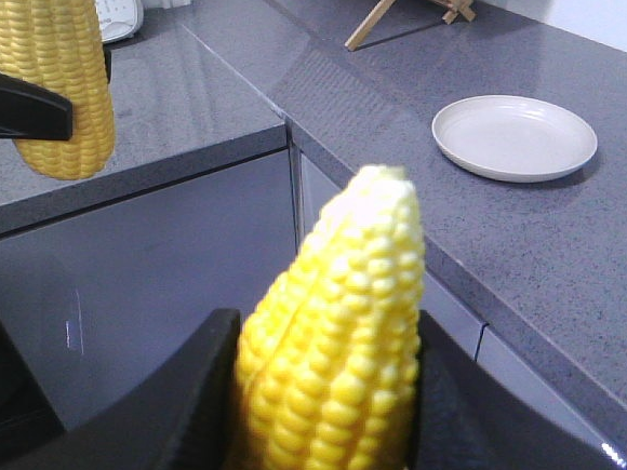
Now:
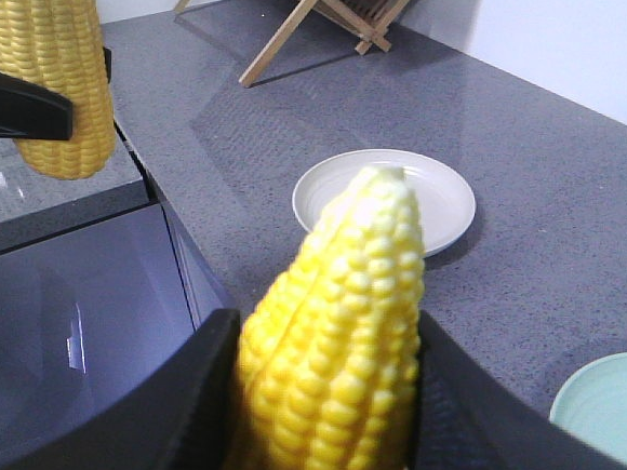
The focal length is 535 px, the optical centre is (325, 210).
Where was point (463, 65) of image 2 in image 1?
[545, 32]
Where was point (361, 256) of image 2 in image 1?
moved
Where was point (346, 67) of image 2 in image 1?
[435, 34]
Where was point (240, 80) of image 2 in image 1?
[344, 45]
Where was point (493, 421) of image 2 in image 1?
on the gripper
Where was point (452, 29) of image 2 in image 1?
[531, 2]
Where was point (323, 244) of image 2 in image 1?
moved
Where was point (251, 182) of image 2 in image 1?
[381, 125]
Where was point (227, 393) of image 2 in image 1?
on the gripper
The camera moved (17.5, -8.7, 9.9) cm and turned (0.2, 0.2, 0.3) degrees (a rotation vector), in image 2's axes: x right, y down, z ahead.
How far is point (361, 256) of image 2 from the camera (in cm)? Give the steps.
In image 1: it moved, so can't triangulate
Estimated depth: about 9.1 cm
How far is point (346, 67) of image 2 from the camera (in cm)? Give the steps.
In image 1: (435, 34)
Lens distortion: small
With the camera's turn undone = (435, 34) rotated by (-0.2, -0.2, -0.3) degrees = (432, 36)
Disparity in x = 432 - 346 = 86 px
Pixels from centre = 432 - 325 = 107 px
Depth = (focal length * move right - pixels from centre * move ahead) / disparity = (535 * 17.5 - 107 * 9.9) / 86 = (9362.5 - 1059.3) / 86 = 8303.2 / 86 = 96.5 cm
